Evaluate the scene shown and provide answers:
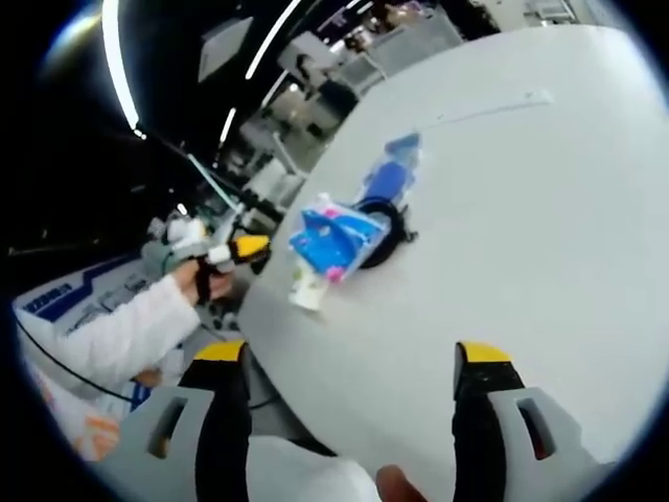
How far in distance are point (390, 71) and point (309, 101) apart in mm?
3605

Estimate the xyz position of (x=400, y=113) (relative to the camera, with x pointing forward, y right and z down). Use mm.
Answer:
(508, 144, -351)

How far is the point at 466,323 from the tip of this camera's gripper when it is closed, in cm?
11.7

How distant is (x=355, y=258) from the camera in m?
0.27

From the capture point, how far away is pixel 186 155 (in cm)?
58.9

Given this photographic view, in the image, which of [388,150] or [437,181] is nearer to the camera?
[437,181]

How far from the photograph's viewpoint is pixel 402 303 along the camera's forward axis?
0.808 feet

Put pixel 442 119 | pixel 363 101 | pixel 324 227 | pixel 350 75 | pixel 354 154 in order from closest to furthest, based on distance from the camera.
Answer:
pixel 324 227
pixel 442 119
pixel 354 154
pixel 363 101
pixel 350 75

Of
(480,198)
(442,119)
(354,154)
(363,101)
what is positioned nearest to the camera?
(480,198)

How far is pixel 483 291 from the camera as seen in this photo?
0.599 feet

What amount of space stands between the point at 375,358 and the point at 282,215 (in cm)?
74.3

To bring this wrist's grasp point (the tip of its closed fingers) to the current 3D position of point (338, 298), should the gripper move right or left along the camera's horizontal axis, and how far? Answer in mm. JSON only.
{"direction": "left", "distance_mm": 25}

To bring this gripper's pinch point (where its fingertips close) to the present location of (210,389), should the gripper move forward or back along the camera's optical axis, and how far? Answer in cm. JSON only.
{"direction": "back", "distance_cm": 7.0}

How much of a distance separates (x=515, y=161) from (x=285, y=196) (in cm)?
158.0

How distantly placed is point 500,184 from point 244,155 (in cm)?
502.2

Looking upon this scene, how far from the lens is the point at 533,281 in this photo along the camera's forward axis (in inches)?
5.77

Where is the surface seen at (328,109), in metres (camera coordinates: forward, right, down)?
(3.725, -0.358, -2.625)

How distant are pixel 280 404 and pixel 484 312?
36.5cm

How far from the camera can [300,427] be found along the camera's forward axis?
266mm

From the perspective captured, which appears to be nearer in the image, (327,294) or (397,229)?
(397,229)

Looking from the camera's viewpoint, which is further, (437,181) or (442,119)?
(442,119)

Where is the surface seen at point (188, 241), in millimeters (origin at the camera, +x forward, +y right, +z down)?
(305, -268, -6)

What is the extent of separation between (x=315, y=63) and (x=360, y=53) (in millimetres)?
1315

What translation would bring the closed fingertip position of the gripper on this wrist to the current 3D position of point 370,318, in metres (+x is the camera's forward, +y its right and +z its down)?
(0.141, 0.018, 0.038)

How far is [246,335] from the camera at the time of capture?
1.645 feet

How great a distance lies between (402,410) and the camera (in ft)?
0.56

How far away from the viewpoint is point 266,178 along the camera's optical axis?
1964mm
